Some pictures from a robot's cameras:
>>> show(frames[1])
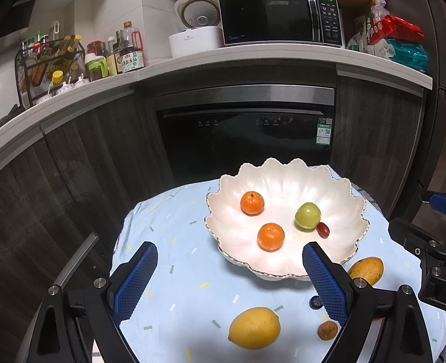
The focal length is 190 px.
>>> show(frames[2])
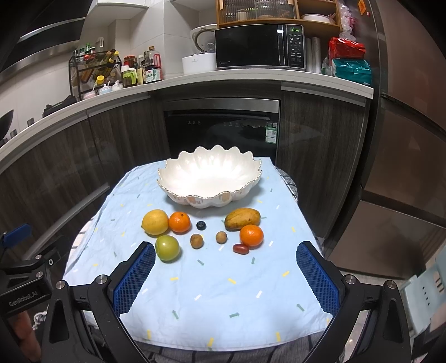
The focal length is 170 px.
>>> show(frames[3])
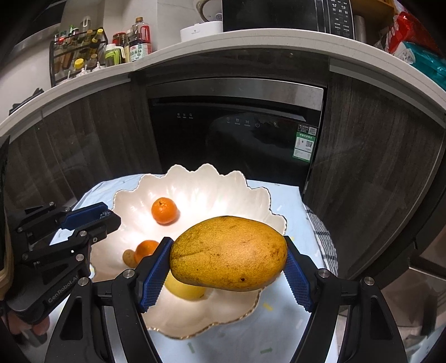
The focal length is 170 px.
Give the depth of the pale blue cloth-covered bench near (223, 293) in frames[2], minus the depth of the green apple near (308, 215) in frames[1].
-57 millimeters
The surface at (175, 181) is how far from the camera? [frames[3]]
319 millimeters
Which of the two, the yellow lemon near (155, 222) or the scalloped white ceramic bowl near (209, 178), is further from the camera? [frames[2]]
the scalloped white ceramic bowl
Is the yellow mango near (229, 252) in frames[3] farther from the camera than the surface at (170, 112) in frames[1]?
no
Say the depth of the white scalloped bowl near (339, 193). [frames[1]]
330 millimeters
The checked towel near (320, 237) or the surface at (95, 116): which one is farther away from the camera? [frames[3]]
the surface at (95, 116)
